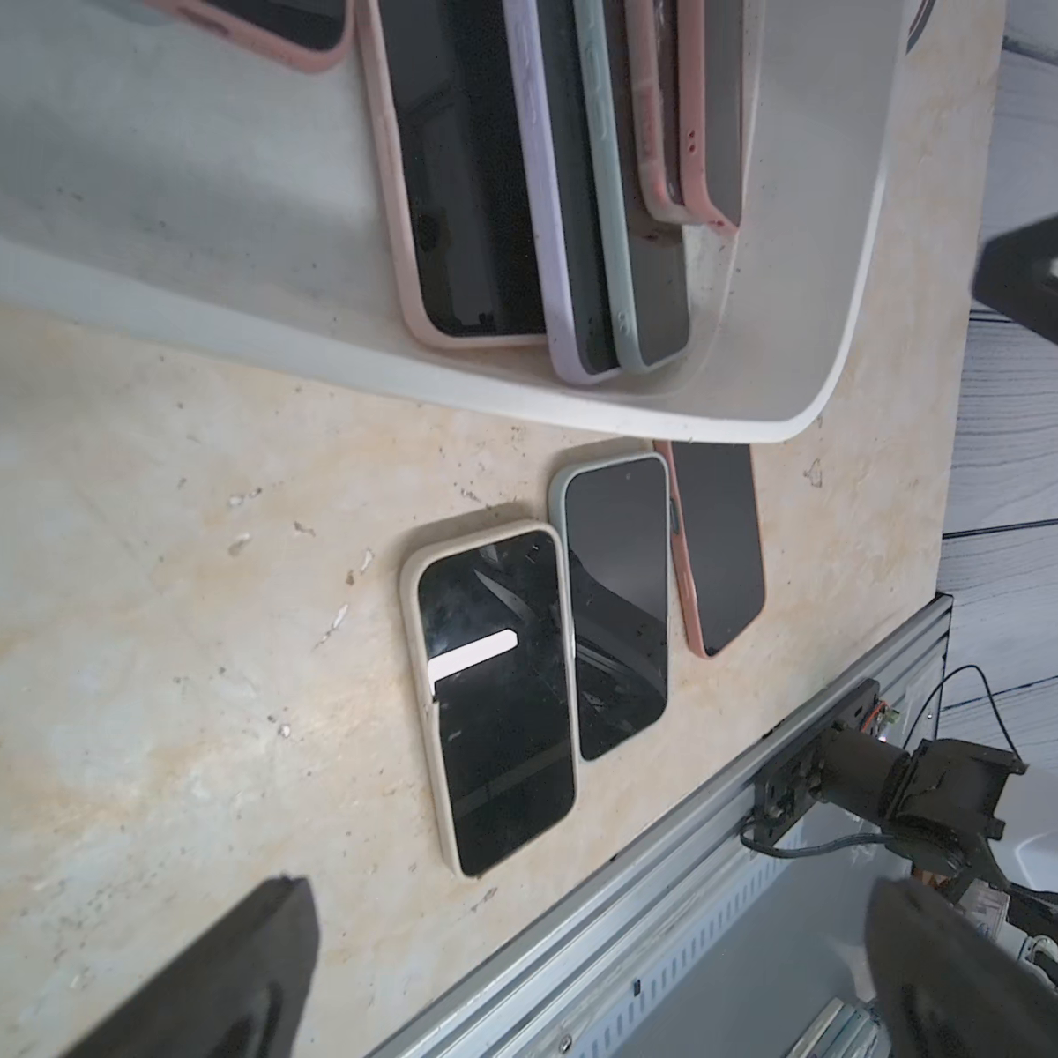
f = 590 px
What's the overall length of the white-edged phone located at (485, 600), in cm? 14.6 cm
